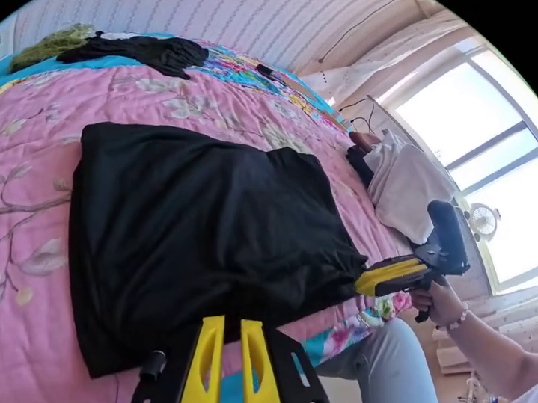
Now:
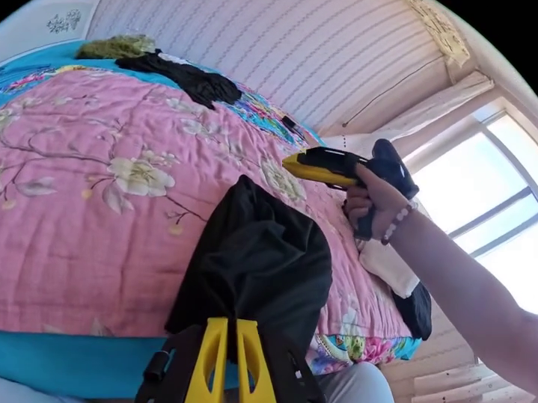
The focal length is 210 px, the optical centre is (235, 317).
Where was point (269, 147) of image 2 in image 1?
[262, 108]
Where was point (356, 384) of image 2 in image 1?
[392, 343]
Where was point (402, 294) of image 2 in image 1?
[419, 242]
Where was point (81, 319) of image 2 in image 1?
hidden
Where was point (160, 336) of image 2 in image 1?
hidden
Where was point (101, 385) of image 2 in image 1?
out of view
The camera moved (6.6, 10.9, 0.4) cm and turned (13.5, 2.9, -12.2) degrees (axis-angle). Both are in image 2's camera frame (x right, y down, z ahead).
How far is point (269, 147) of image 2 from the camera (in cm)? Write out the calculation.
In image 1: (262, 108)
Lens distortion: too large to triangulate
Depth by eye ≈ 63.8 cm
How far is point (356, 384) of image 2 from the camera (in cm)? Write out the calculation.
In image 1: (392, 343)
Lens distortion: too large to triangulate
Depth by eye ≈ 48.7 cm
